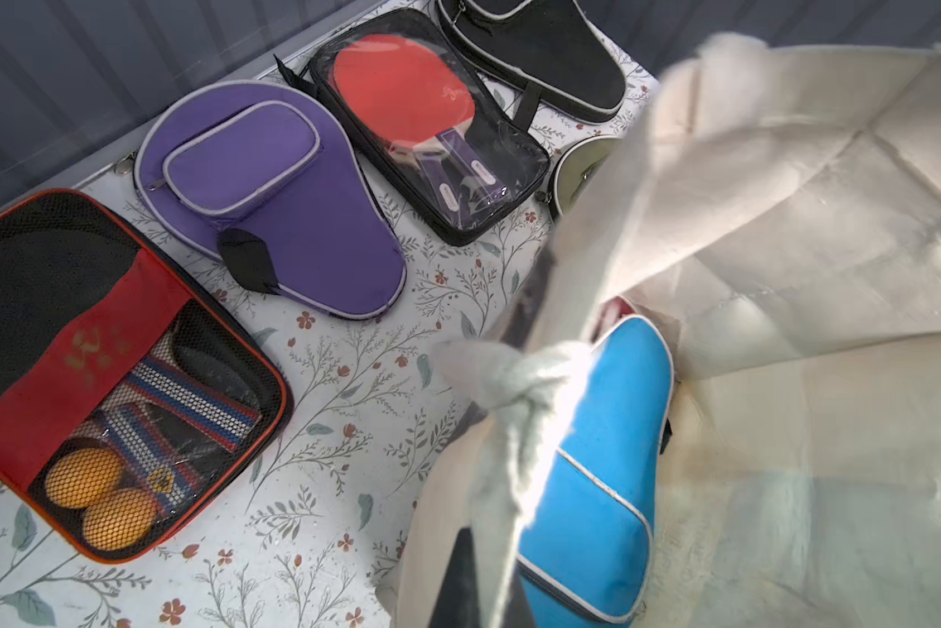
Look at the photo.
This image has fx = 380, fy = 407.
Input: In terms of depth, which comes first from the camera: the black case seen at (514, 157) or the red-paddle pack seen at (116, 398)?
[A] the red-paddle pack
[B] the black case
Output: [A]
